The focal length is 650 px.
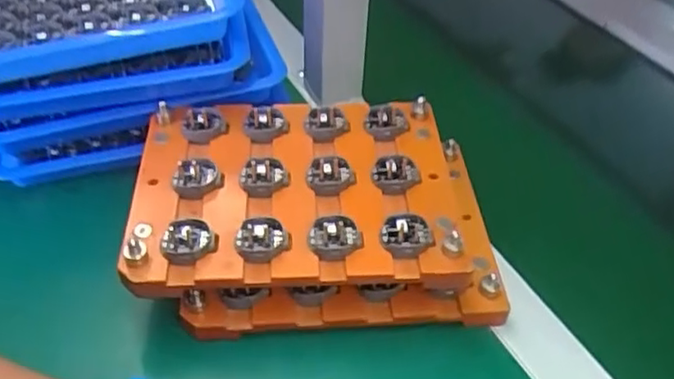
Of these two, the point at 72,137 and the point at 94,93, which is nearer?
the point at 94,93

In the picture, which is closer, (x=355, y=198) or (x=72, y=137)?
(x=355, y=198)

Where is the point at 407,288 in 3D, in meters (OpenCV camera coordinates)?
(0.041, 0.057, 0.379)

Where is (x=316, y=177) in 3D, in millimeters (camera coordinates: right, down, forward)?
(-12, -7, 392)

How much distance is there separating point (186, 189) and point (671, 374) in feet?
3.818

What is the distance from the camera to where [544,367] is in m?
0.374

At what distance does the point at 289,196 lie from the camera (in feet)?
1.272

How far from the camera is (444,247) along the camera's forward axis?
34.7 centimetres

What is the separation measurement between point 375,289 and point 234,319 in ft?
0.269

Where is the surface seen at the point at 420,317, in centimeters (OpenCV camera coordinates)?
(4.8, 7.3, 37.4)

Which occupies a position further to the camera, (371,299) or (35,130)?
(35,130)

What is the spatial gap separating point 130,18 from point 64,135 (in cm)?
9.4

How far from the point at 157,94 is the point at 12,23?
11.4 cm

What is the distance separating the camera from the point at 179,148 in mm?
413

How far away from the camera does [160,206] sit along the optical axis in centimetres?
38.4

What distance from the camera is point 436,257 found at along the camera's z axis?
35.0cm

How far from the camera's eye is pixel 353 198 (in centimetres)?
39.2

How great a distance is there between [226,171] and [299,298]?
0.300ft

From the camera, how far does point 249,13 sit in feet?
1.596

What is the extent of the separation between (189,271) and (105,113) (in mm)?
150

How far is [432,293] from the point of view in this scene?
37.5 cm
